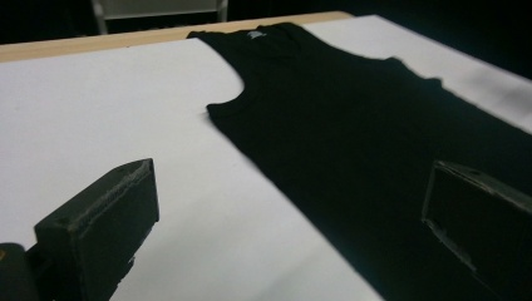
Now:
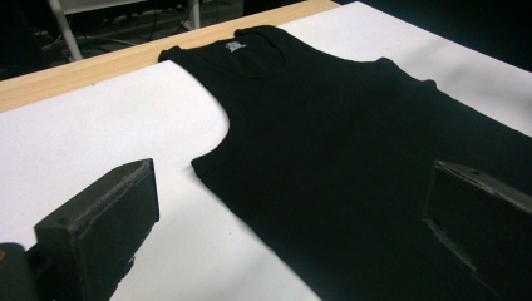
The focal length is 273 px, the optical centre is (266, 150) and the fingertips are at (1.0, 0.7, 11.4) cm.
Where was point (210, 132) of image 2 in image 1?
[226, 91]
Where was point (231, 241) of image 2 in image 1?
[236, 172]
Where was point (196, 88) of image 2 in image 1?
[217, 59]
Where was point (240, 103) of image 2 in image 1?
[255, 74]
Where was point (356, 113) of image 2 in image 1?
[362, 95]
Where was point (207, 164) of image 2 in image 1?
[220, 111]
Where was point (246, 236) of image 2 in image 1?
[250, 169]
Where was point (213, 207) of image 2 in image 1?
[222, 144]
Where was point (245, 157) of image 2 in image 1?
[255, 111]
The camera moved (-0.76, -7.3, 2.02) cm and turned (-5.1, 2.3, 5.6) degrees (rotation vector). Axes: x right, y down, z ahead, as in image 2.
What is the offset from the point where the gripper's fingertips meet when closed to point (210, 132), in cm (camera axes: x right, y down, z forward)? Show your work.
Match in image 1: (226, 91)
Lens distortion: small
Without the rotation = (226, 91) rotated by (5.1, -2.3, -5.6) degrees = (207, 69)
Disparity in y = 69 - 132 = -63 px
Pixels from centre = 69 - 150 = -81 px
Depth = (focal length * move down - pixels from centre * move ahead) / disparity = (273 * (-7.3) - (-81) * 2.02) / (-63) = (-1992.9 - (-163.62)) / (-63) = -1829.28 / (-63) = 29.0 cm
Right of the camera = (x - centre x) * depth / focal length = (210 - 266) * 29.0 / 273 = -5.9 cm
Down from the camera = (y - centre y) * depth / focal length = (132 - 150) * 29.0 / 273 = -1.9 cm
From the fingertips = (right, down, depth) - fingertips = (-5.9, -1.9, 29.0) - (1.0, 0.7, 11.4) = (-6.9, -2.6, 17.6) cm
Is that point where the fingertips would close? no
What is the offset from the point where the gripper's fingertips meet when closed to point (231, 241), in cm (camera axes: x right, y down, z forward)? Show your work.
Match in image 1: (236, 172)
Lens distortion: small
Without the rotation = (236, 172) rotated by (5.1, -2.3, -5.6) degrees = (226, 151)
Disparity in y = 151 - 241 = -90 px
Pixels from centre = 151 - 150 = 1 px
Depth = (focal length * move down - pixels from centre * move ahead) / disparity = (273 * (-7.3) - 1 * 2.02) / (-90) = (-1992.9 - 2.02) / (-90) = -1994.92 / (-90) = 22.2 cm
Right of the camera = (x - centre x) * depth / focal length = (231 - 266) * 22.2 / 273 = -2.8 cm
Down from the camera = (y - centre y) * depth / focal length = (241 - 150) * 22.2 / 273 = 7.4 cm
From the fingertips = (right, down, depth) - fingertips = (-2.8, 7.4, 22.2) - (1.0, 0.7, 11.4) = (-3.8, 6.7, 10.8) cm
Is that point where the fingertips would close? no
